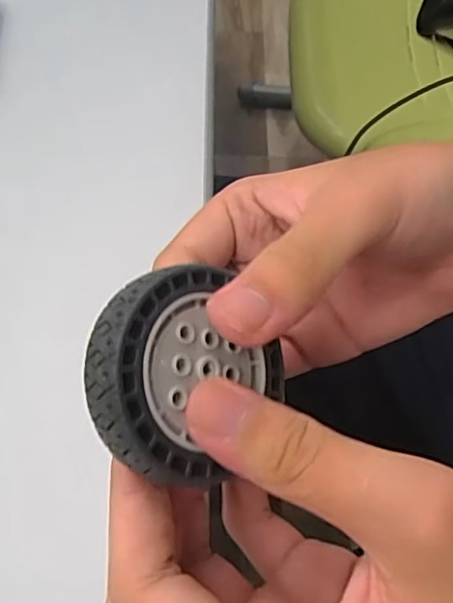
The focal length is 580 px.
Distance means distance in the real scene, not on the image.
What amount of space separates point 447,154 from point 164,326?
0.13 metres

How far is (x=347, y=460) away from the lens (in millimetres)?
154

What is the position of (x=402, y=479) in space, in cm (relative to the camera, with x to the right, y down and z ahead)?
(4.2, 4.2, 14.8)

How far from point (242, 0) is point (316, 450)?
127.6 cm

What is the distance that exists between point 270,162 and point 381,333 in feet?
2.77

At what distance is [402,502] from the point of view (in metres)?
0.14

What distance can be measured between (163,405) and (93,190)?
0.26 m

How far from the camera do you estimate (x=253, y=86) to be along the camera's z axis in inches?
41.55

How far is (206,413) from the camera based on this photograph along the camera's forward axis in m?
0.16

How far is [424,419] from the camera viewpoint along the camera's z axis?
1.364ft

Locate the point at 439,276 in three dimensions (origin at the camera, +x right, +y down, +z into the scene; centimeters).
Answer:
(8.0, -1.1, 22.5)

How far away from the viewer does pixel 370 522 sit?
0.480 feet

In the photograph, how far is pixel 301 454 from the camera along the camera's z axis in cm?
15.7

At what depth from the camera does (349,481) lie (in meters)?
0.15

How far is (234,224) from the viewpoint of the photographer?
0.22 m

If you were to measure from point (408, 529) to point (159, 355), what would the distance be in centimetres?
7.2

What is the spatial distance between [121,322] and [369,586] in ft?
0.29

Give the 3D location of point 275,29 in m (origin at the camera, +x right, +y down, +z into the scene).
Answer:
(0.099, -0.553, 1.127)
